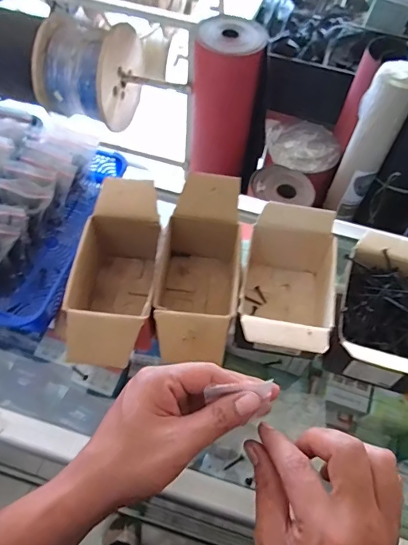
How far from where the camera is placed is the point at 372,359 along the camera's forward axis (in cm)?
39.6

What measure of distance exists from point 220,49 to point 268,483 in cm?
120.4

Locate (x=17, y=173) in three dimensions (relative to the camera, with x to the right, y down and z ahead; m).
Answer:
(-0.219, -0.117, 0.504)

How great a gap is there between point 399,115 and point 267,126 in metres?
0.502

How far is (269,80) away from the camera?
53.76 inches

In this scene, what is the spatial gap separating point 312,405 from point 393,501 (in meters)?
0.179

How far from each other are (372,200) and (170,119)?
1184 millimetres

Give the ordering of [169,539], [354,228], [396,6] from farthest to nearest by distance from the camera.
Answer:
[169,539] > [396,6] > [354,228]

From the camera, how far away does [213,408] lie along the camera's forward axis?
12.08 inches

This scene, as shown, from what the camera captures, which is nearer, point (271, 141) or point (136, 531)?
point (136, 531)

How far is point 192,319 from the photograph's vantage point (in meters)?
0.418

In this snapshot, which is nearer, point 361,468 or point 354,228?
point 361,468

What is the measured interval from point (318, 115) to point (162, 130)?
0.807 meters

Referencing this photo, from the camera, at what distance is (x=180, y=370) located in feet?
1.024

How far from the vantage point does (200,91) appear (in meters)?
1.327

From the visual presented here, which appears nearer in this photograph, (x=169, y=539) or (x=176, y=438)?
(x=176, y=438)

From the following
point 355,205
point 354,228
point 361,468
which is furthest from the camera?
point 355,205

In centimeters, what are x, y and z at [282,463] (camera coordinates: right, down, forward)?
(5.2, 12.9, 28.8)

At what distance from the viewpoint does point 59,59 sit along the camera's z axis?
1379 mm

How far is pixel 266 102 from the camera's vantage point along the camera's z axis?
142.0 cm

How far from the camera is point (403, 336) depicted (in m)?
0.436

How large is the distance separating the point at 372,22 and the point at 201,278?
5.271ft

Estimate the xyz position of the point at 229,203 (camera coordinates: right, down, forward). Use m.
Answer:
(0.030, -0.080, 0.492)
